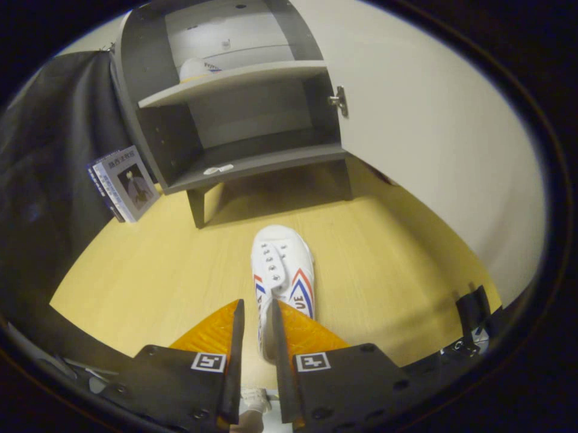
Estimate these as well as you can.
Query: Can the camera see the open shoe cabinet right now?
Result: Yes.
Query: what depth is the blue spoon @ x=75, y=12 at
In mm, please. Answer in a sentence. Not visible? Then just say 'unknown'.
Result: unknown
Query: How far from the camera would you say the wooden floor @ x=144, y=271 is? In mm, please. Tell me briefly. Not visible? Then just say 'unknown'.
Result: 308 mm, roughly.
